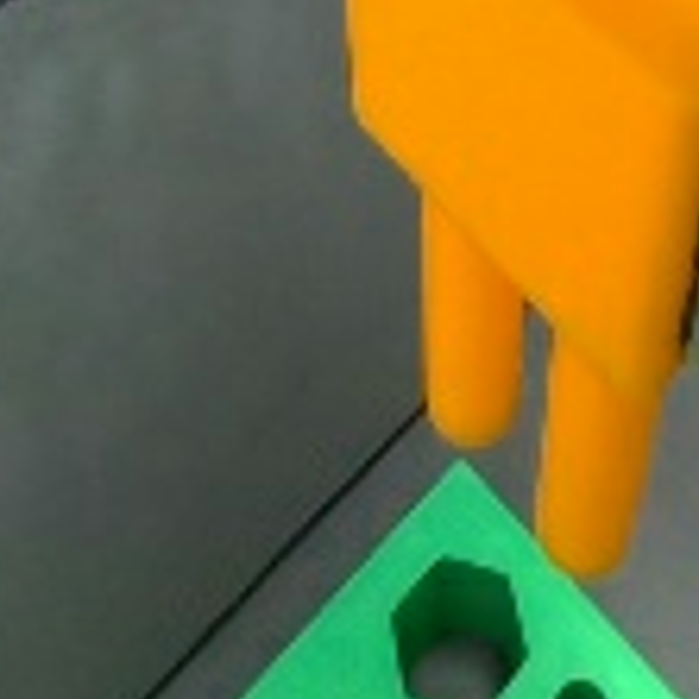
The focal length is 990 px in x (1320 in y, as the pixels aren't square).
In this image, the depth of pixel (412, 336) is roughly 18.9in.
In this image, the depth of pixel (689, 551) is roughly 17.2in.
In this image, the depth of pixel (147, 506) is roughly 16.8in.
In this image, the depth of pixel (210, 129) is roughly 17.2in.
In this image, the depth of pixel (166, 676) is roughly 17.3in.
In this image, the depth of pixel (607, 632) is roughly 14.6in.
